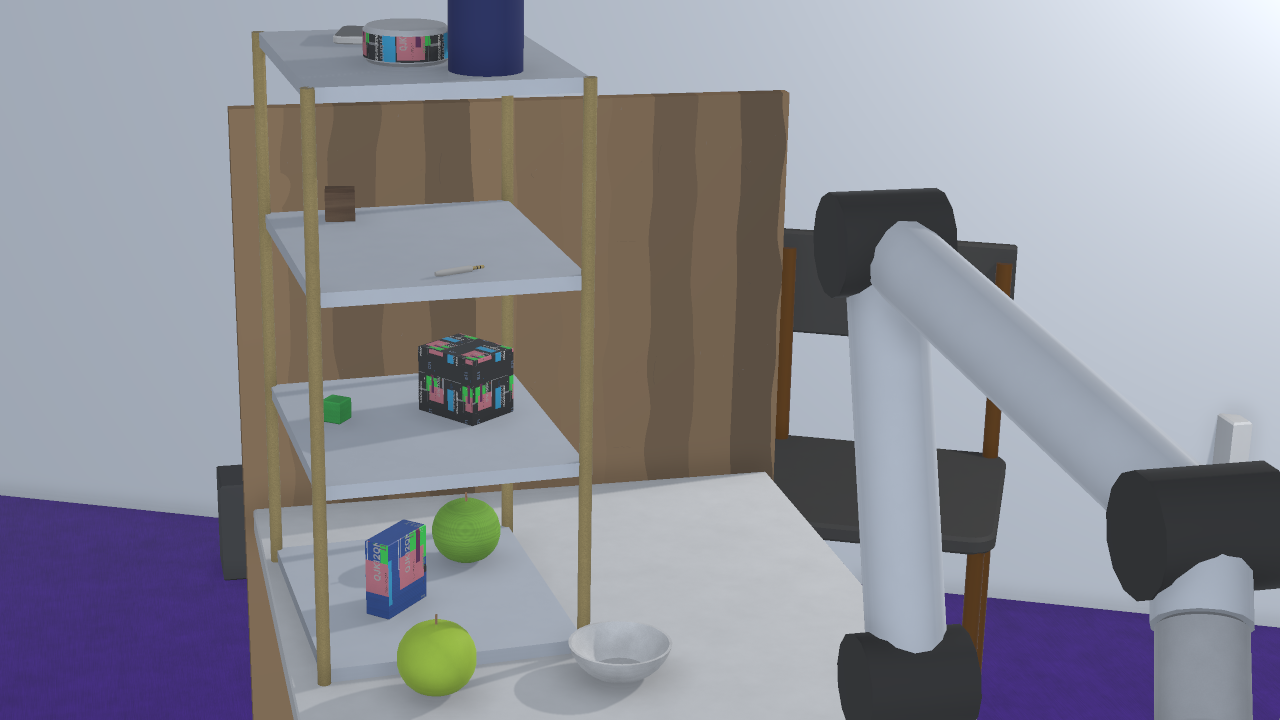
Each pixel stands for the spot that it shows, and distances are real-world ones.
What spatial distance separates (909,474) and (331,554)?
82.0 cm

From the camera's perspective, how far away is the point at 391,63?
80.18 inches

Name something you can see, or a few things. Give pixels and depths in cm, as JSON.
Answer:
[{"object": "cube", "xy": [339, 203], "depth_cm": 224.4}]

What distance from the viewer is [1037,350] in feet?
5.332

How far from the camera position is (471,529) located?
2333mm

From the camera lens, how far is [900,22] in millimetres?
4040

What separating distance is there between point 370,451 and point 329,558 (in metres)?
0.272

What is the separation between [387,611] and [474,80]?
1.926ft

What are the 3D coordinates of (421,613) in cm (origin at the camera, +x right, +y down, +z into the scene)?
(-23.1, 26.8, 224.2)

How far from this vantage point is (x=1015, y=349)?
5.361ft

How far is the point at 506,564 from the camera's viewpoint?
2.369 metres

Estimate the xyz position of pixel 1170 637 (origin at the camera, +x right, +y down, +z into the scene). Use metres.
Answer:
(0.356, 0.186, 1.427)

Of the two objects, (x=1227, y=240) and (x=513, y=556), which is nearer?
(x=513, y=556)

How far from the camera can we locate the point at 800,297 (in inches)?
149.92

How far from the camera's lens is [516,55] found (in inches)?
79.19

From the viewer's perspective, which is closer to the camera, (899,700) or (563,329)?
(899,700)

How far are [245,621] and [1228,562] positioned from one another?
118.18 inches

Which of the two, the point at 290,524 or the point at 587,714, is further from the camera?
the point at 290,524
